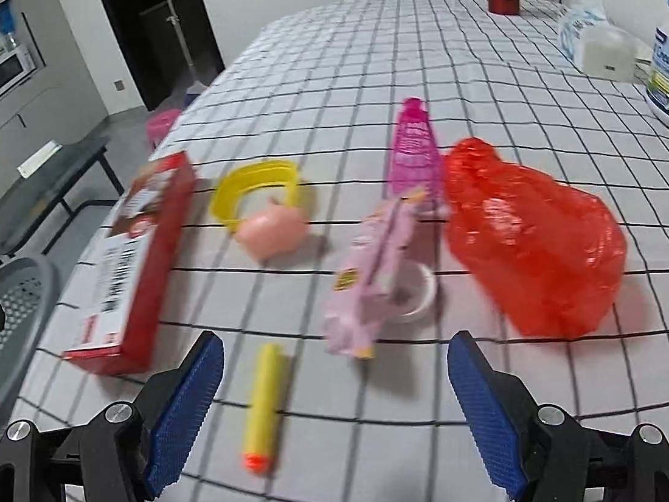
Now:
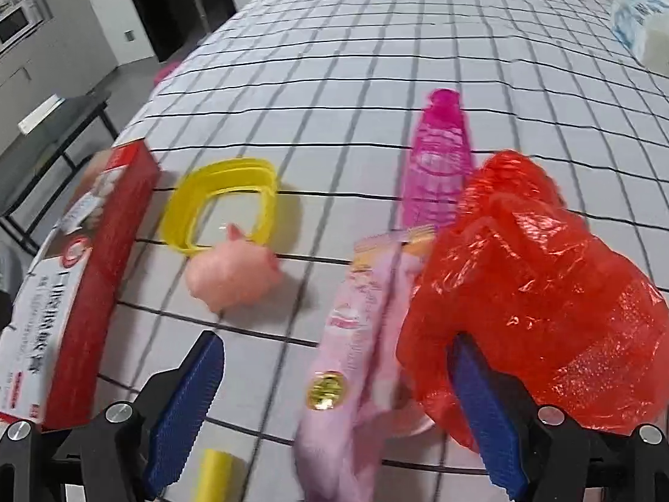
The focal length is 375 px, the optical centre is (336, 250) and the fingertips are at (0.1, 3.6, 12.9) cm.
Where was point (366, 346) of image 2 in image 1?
[372, 252]
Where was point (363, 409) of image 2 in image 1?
[369, 288]
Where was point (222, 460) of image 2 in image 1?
[273, 358]
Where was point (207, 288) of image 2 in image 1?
[256, 238]
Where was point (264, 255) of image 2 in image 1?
[297, 215]
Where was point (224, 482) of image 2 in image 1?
[274, 375]
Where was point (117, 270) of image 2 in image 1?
[172, 245]
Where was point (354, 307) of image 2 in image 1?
[365, 234]
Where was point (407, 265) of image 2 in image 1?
[404, 209]
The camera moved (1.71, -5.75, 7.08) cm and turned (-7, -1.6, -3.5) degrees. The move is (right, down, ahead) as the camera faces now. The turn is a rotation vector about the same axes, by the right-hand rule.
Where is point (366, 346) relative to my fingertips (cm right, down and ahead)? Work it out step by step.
Same point in image 1: (372, 252)
Lens distortion: small
Without the rotation = (372, 252) rotated by (7, 1.6, 3.5) degrees = (384, 208)
Shift in y = 208 - 346 = -138 px
Pixels from centre = 208 - 250 = -42 px
Depth = (focal length * move down - pixels from centre * move ahead) / shift = (375 * (-5.75) - (-42) * 7.08) / (-138) = (-2156.25 - (-297.36)) / (-138) = -1858.89 / (-138) = 13.5 cm
Right of the camera = (x - centre x) * depth / focal length = (366 - 336) * 13.5 / 375 = 1.1 cm
Down from the camera = (y - centre y) * depth / focal length = (346 - 250) * 13.5 / 375 = 3.5 cm
Offset = (right, down, depth) - fingertips = (1.1, 3.5, 13.5) - (0.1, 3.6, 12.9) = (1.0, -0.1, 0.6) cm
Between the fingers? maybe
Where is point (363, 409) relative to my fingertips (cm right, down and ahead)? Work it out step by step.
Same point in image 1: (369, 288)
Lens distortion: small
Without the rotation = (369, 288) rotated by (7, 1.6, 3.5) degrees = (378, 244)
Shift in y = 244 - 409 = -165 px
Pixels from centre = 244 - 250 = -6 px
Depth = (focal length * move down - pixels from centre * move ahead) / shift = (375 * (-5.75) - (-6) * 7.08) / (-165) = (-2156.25 - (-42.48)) / (-165) = -2113.77 / (-165) = 12.8 cm
Right of the camera: about 1.0 cm
Down from the camera: about 5.8 cm
Offset = (right, down, depth) - fingertips = (1.0, 5.8, 12.8) - (0.1, 3.6, 12.9) = (0.9, 2.2, -0.1) cm
Between the fingers? no
